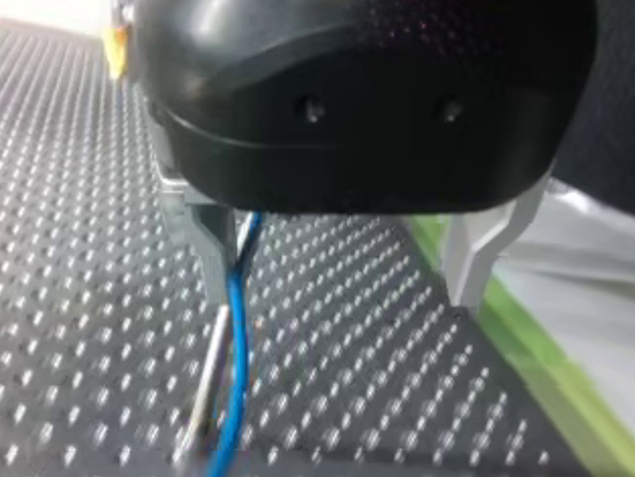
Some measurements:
Question: Tell me the distance from the viewpoint to the surface at 595,147. Report lengths in inches.
Answer: 31.6

Question: depth of the surface at 187,445
Report lengths in inches.
Answer: 9.6

Question: What's the depth of the surface at 435,293 in this frame? Report lengths in inches.
Answer: 16.5

Question: Camera-wise, the surface at 153,342 or the surface at 23,157, which is closer?
Answer: surface at 153,342

Question: What's the distance from my viewpoint to the surface at 406,447? Report lengths in inches.
Answer: 11.1

Question: how far away is the surface at 9,327 from the camera in this shot
Report lengths in inches.
Answer: 10.9

